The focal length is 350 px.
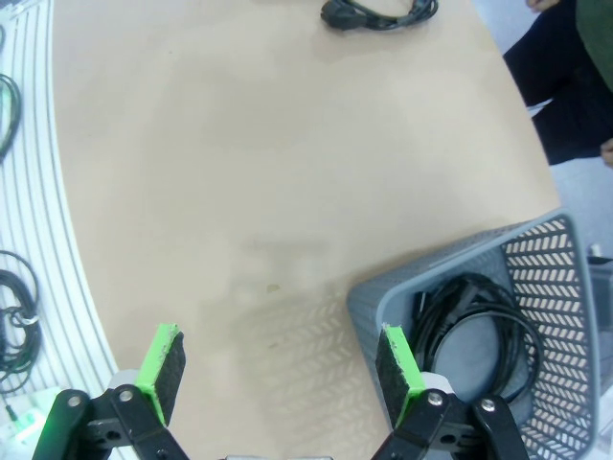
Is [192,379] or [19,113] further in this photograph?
[19,113]

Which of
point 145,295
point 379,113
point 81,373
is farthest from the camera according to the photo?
point 81,373

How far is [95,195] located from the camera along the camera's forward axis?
32.6 centimetres

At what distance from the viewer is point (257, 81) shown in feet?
1.163

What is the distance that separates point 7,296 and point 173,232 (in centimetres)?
40.1

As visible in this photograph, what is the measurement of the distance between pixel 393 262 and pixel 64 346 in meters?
0.506

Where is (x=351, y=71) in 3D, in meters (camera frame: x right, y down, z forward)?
(0.051, -0.192, 0.368)

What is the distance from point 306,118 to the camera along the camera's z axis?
35.8 centimetres

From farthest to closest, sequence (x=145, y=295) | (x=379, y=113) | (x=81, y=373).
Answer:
(x=81, y=373)
(x=379, y=113)
(x=145, y=295)

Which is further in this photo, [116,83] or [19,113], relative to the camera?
[19,113]

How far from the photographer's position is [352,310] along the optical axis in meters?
0.334

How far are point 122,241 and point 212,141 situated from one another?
140mm

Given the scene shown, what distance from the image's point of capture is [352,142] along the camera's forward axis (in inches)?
14.31

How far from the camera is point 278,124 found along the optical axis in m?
0.354

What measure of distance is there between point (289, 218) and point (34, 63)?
60.1 centimetres

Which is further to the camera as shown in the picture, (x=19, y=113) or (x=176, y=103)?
(x=19, y=113)

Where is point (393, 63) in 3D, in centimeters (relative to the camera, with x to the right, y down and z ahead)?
(10.4, -21.0, 37.6)

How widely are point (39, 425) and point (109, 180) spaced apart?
442mm

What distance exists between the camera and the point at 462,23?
1.296ft

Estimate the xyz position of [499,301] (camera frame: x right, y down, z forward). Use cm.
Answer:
(22.8, 7.4, 36.4)

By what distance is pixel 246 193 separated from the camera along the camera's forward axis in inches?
13.64

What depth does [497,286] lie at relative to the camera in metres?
0.357

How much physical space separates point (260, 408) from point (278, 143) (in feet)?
0.915
